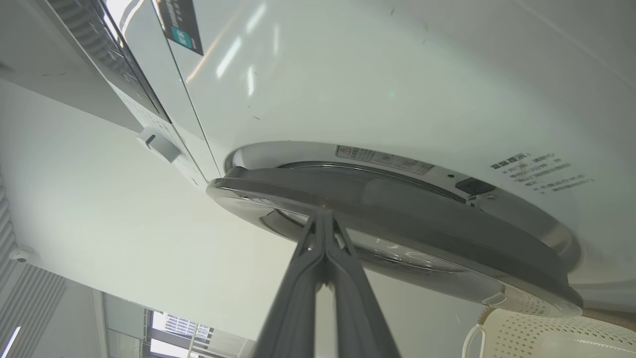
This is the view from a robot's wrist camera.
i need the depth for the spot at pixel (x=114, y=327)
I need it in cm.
I'd estimate 136.1 cm.
